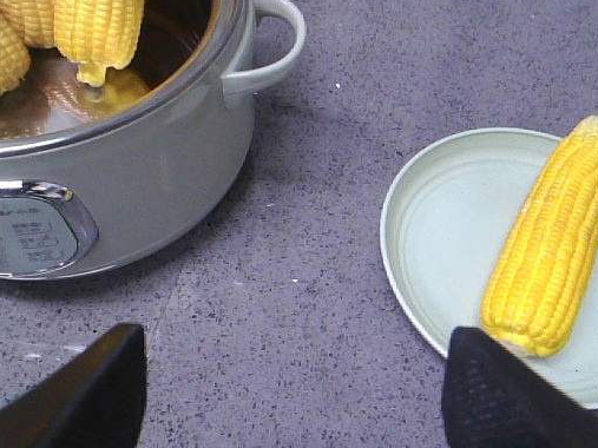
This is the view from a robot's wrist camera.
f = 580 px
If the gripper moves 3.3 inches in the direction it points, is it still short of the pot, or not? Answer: yes
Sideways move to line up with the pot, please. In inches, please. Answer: 4.2 inches to the left
